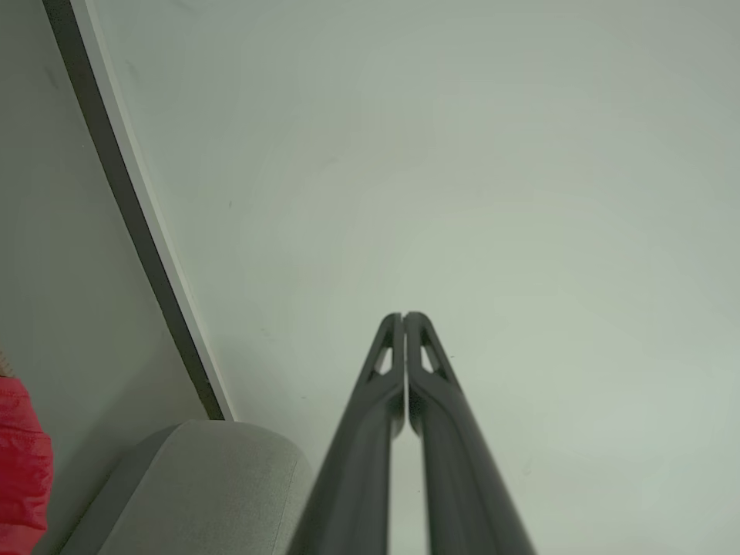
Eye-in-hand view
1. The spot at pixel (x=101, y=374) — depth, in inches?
25.2
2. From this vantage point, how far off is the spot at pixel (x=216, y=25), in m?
0.531
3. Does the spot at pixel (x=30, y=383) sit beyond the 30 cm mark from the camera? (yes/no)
yes
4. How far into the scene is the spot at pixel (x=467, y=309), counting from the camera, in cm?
73.3
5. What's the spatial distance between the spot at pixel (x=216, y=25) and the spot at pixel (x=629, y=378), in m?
0.999
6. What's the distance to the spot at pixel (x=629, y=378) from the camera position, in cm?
78.2
